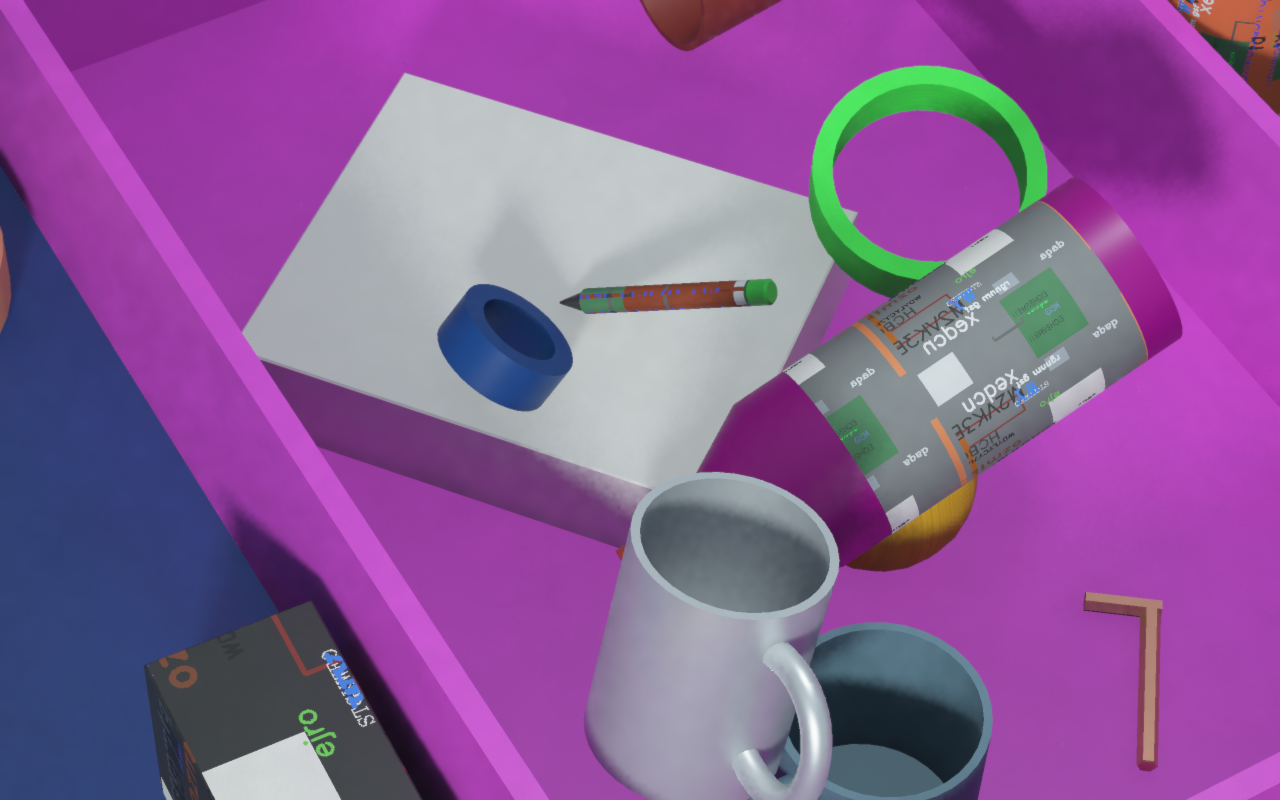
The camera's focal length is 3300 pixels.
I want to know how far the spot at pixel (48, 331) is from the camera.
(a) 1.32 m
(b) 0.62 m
a
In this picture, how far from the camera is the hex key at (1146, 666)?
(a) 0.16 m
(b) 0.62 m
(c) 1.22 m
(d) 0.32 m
c
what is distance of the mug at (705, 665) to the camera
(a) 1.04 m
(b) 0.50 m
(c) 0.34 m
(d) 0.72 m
a
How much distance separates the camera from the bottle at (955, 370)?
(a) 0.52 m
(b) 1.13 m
b
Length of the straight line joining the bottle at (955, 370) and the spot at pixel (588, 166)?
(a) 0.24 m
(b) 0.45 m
a
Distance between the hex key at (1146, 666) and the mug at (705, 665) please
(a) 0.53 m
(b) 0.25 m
b
